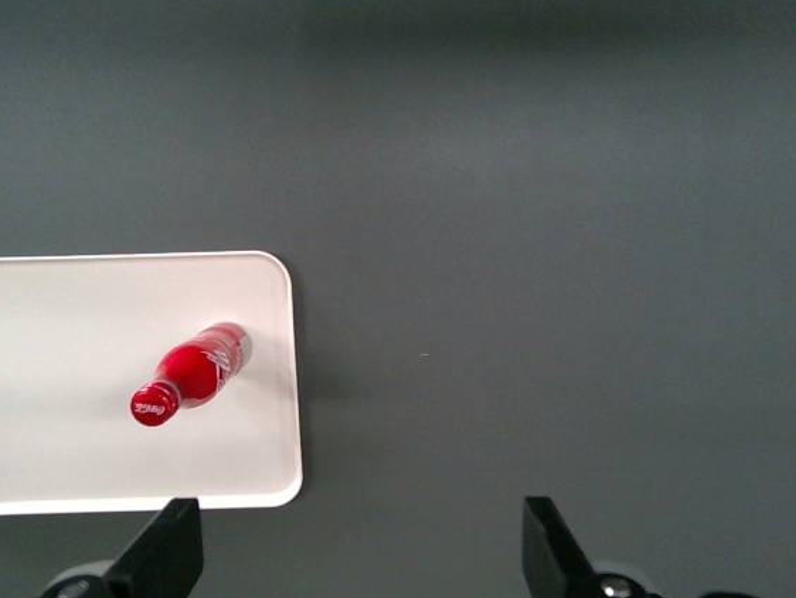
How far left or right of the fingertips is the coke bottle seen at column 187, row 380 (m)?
left: 0.146 m
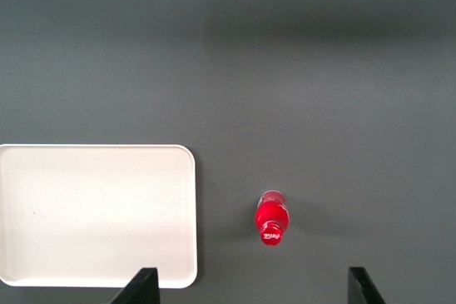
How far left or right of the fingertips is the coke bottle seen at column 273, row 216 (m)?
right: 0.012 m
